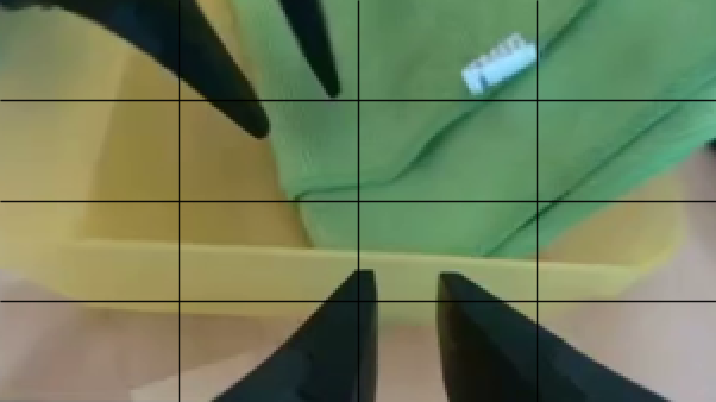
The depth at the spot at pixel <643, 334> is 18.6 centimeters.
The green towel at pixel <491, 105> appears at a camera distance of 17.3 centimeters.
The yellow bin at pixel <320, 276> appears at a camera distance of 14.4 centimeters.
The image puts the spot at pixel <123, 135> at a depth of 21.6 centimeters.
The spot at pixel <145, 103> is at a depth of 22.4 centimeters.
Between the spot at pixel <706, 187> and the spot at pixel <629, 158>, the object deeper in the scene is the spot at pixel <706, 187>.
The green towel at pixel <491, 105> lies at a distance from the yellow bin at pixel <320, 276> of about 7.8 centimeters.
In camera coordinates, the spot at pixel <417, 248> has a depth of 17.3 centimeters.
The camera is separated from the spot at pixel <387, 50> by 19.7 centimeters.
